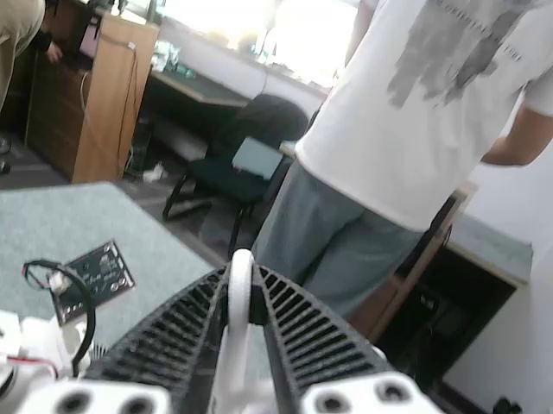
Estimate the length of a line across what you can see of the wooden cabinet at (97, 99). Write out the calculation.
Real size ~ 52.3 cm
Edges: (34, 84), (138, 110)
Size in the image = sqrt((138 - 34)**2 + (110 - 84)**2) = 107 px
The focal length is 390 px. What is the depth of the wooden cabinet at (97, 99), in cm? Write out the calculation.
Depth = focal length * real size / size in the image = 390 * 52.3 / 107 = 190.6 cm
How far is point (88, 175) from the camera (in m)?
2.04
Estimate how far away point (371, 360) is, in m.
0.09
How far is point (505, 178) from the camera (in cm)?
152.4
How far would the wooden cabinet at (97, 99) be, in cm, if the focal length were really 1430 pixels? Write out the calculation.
Depth = focal length * real size / size in the image = 1430 * 52.3 / 107 = 699.0 cm
